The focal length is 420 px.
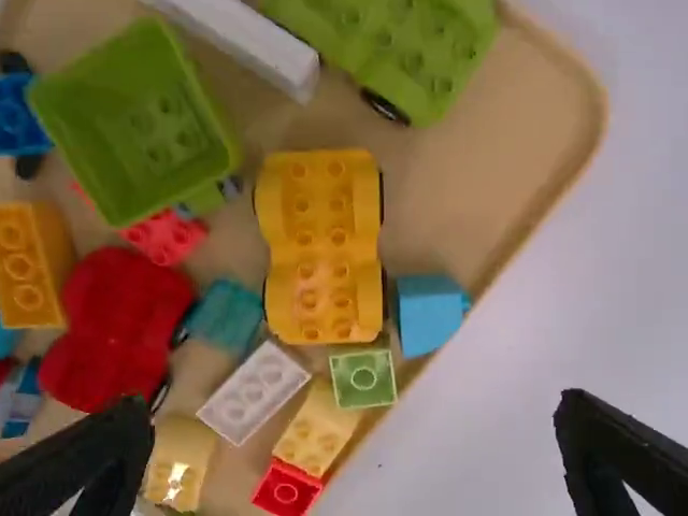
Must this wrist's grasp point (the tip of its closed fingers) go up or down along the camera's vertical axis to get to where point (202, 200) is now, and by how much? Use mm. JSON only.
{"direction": "up", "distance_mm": 64}

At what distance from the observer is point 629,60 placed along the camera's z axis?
20.4 centimetres

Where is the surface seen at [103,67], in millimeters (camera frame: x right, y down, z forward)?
(-105, -82, 175)

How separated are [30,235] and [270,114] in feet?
0.449

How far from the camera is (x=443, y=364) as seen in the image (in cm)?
24.6

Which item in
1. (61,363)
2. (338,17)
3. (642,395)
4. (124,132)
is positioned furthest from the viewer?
(642,395)

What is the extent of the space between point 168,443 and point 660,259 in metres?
0.299

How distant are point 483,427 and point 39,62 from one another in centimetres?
31.6

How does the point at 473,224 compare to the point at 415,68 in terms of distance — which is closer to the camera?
the point at 415,68

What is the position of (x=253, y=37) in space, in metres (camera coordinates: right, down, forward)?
(-0.040, -0.090, 0.166)

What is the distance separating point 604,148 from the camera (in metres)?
0.215

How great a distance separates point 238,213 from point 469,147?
0.126 metres

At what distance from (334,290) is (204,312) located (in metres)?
0.075

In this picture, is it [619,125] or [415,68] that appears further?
[619,125]

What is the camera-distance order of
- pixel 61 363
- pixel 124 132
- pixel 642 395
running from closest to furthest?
pixel 124 132, pixel 61 363, pixel 642 395

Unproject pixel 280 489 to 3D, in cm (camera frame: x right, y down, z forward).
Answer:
(-4.3, 13.2, 24.3)

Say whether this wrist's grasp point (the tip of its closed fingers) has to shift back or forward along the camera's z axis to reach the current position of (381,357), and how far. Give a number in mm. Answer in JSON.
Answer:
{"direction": "forward", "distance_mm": 125}

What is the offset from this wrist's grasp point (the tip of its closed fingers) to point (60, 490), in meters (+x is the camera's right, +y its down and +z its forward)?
(-0.047, 0.002, -0.028)

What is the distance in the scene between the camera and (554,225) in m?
0.224

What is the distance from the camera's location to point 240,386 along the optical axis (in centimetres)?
23.9

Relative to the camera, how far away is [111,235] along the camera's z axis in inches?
9.14

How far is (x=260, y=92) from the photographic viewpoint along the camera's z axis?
0.694ft

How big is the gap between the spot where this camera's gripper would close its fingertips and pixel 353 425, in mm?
155

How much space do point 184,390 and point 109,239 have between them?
0.325 feet

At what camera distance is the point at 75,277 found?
0.705 feet

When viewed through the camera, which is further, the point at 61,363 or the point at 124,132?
the point at 61,363

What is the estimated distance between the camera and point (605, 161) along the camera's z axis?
215 millimetres
